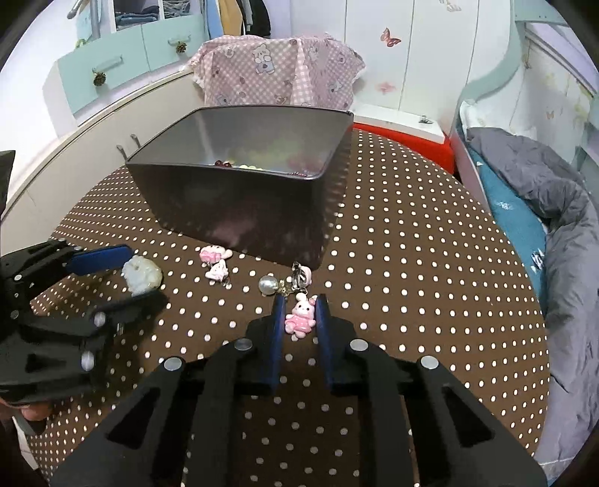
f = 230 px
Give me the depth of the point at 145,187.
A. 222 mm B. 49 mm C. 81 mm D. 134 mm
D
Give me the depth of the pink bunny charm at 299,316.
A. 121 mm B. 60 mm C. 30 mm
A
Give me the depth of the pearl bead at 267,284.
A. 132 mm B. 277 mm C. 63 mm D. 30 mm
A
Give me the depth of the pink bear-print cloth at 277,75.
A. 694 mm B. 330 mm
A
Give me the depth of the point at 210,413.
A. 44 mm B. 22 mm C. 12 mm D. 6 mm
A
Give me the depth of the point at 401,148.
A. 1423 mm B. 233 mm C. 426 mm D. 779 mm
B
